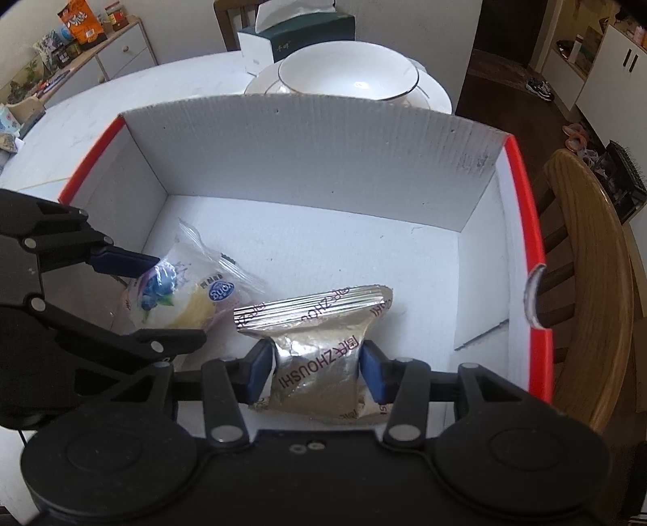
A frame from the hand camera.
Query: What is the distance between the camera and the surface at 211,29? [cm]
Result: 81.4 centimetres.
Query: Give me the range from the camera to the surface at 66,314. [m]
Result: 0.093 metres.
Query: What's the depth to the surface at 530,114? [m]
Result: 1.445 metres.
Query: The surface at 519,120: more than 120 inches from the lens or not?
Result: No.
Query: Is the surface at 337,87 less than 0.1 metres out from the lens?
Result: No.
